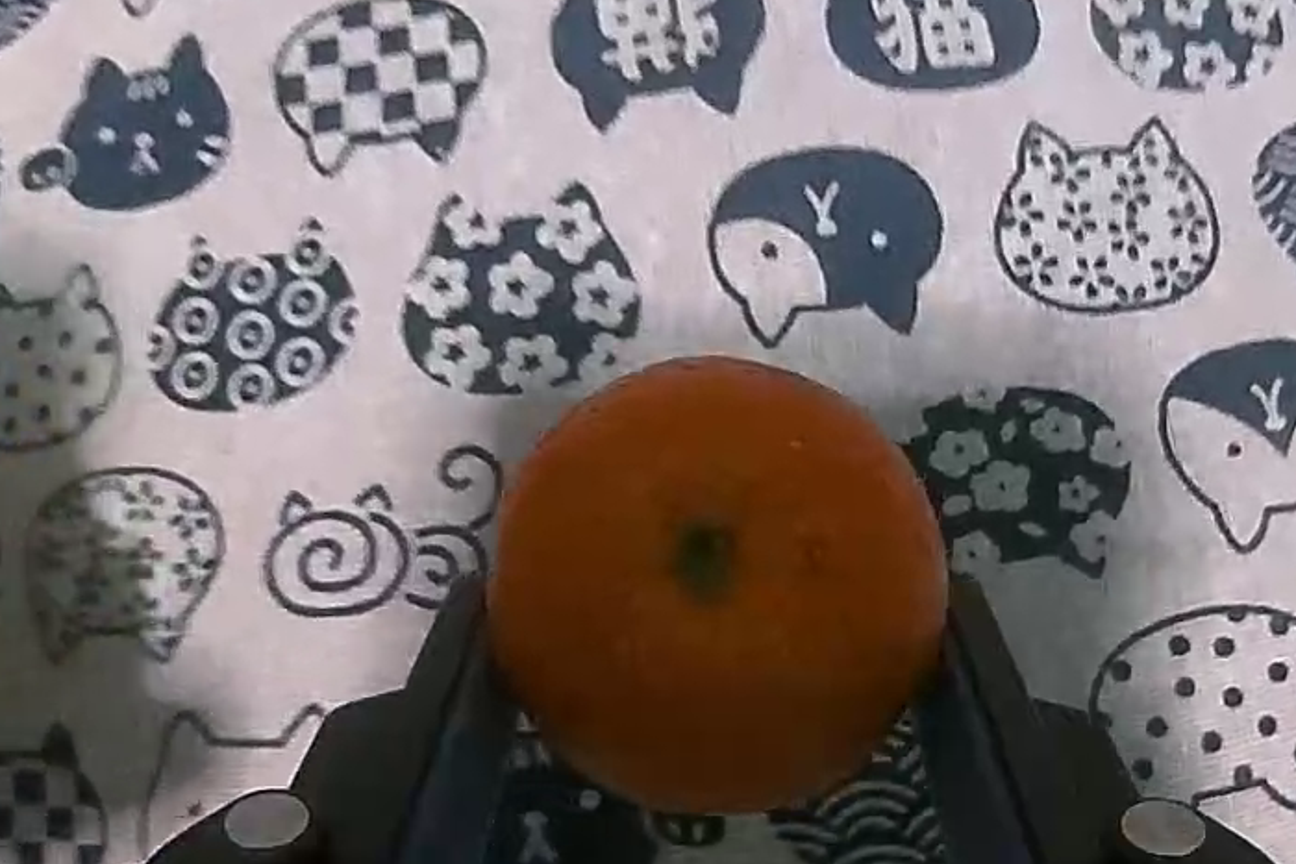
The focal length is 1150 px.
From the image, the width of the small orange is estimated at 1.6 inches.
